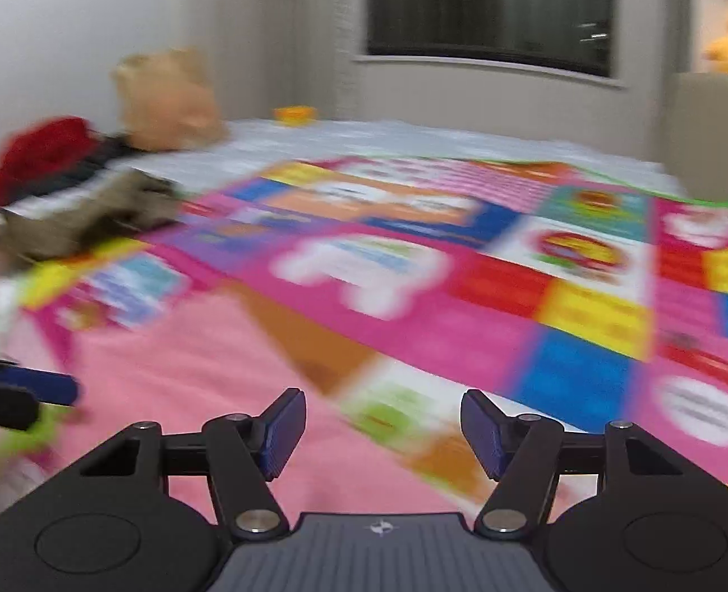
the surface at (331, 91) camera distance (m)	2.20
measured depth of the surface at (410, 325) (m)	0.36
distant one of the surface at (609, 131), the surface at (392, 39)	surface at (392, 39)
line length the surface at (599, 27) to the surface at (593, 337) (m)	2.17
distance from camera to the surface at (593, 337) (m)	0.32
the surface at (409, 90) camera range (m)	2.10
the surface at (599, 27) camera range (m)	1.59
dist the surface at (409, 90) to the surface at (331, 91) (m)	0.45
